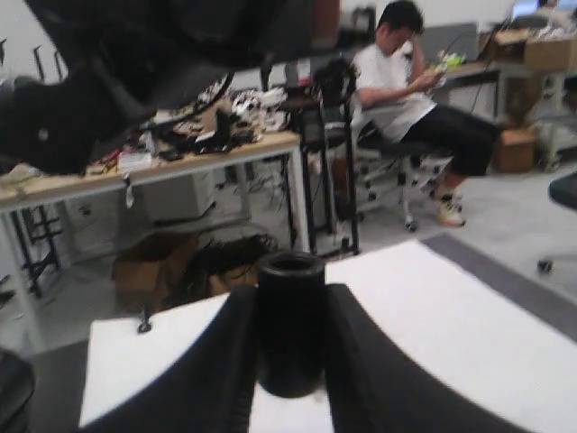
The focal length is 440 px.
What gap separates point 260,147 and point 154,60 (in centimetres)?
166.6

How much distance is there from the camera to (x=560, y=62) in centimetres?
305.1

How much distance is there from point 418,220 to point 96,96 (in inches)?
108.77

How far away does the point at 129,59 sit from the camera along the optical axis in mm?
237

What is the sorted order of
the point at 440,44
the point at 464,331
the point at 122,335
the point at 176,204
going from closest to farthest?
the point at 464,331, the point at 122,335, the point at 176,204, the point at 440,44

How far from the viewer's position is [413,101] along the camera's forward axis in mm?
2550

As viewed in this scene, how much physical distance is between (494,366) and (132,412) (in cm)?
58.5

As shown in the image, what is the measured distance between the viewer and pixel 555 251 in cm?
227.0

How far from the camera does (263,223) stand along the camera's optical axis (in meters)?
3.07

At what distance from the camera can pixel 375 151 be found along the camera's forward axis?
2684 mm

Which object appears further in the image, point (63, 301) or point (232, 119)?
point (63, 301)

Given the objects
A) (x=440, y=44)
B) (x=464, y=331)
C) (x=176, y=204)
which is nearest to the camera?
(x=464, y=331)

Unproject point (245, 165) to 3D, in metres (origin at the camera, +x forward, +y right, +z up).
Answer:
(3.539, -0.350, 0.255)

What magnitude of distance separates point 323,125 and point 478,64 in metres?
1.92

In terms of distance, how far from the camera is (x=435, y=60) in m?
3.59

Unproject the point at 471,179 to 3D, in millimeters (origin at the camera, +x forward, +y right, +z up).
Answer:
(3442, 1421, 142)

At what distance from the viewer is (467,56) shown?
3594mm

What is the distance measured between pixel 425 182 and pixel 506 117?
113.8 centimetres

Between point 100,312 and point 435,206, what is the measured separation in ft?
6.76

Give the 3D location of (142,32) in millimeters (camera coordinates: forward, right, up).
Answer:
(197, -65, 73)

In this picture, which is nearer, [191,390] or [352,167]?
[191,390]

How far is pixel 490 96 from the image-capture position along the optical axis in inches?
141.95
